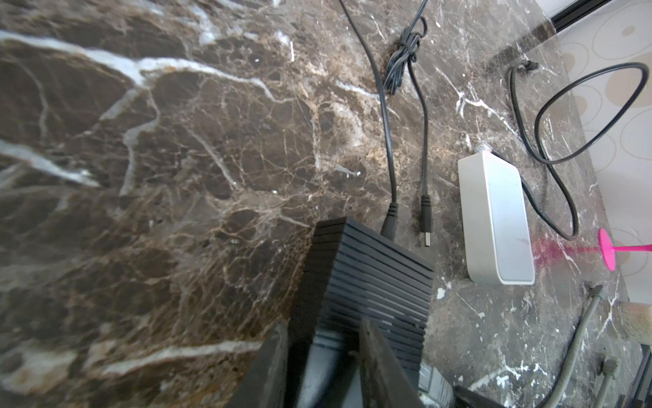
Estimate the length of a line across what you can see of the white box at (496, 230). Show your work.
Real size ≈ 10.2 cm
Edges: (488, 152), (502, 283)
Apparent size = √((502 − 488)² + (283 − 152)²) = 132 px
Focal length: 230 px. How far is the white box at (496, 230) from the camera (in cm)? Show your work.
Depth = focal length × real size ÷ apparent size = 230 × 10.2 ÷ 132 = 17.8 cm
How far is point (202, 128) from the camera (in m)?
0.105
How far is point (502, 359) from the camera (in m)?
0.196
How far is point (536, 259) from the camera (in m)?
0.266
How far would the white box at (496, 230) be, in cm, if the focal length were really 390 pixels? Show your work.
Depth = focal length × real size ÷ apparent size = 390 × 10.2 ÷ 132 = 30.1 cm
